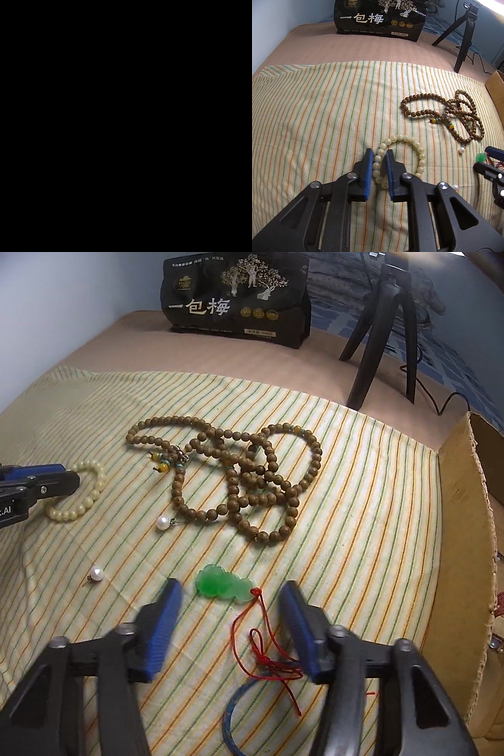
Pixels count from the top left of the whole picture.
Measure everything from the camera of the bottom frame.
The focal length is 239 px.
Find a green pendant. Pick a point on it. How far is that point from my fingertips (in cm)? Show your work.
Where the fingertips would meet: at (229, 587), depth ~ 12.9 cm
Green pendant: at (223, 585), depth ~ 12.2 cm
Ahead = object depth - fingertip depth = 12.2 - 12.9 = -0.7 cm
Right of the fingertips ~ -0.3 cm
Down from the fingertips ~ -0.4 cm
Total distance = sqrt(ahead**2 + right**2 + down**2) = sqrt((-0.7)**2 + (-0.3)**2 + (-0.4)**2) = 0.9 cm
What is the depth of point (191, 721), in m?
0.09
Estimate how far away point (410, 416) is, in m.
0.19
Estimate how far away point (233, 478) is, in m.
0.15
